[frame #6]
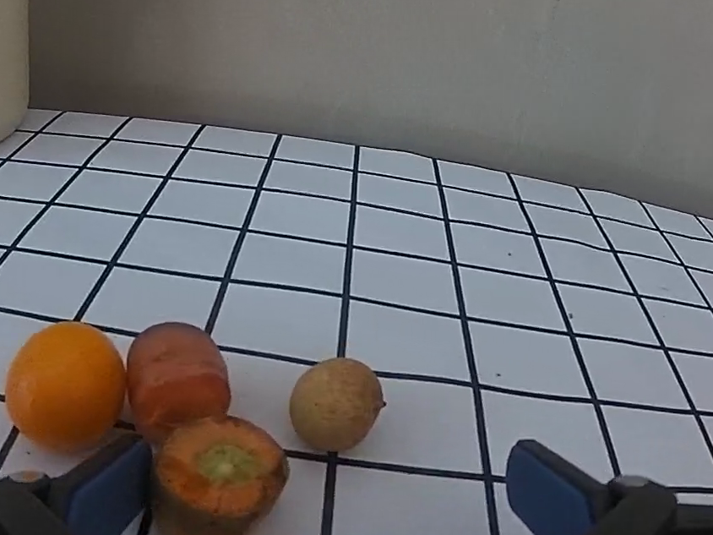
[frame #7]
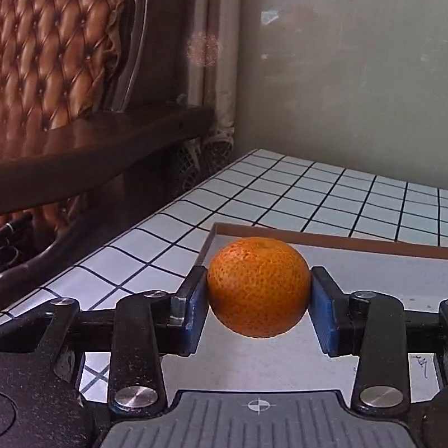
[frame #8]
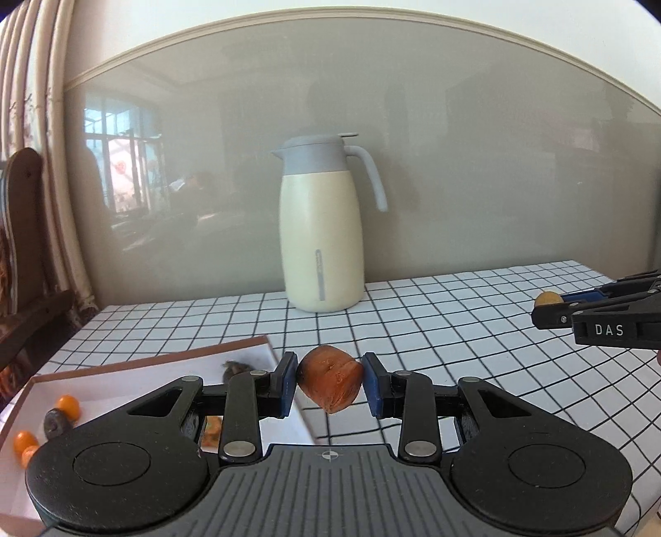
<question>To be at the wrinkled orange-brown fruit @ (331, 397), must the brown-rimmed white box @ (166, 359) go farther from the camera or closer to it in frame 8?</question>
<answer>closer</answer>
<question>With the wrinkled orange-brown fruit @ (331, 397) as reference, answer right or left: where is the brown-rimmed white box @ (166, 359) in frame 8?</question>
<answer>left</answer>
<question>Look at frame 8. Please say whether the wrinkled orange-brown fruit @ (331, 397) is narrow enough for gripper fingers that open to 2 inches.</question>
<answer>yes</answer>
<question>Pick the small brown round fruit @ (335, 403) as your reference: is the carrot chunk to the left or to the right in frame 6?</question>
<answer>left</answer>
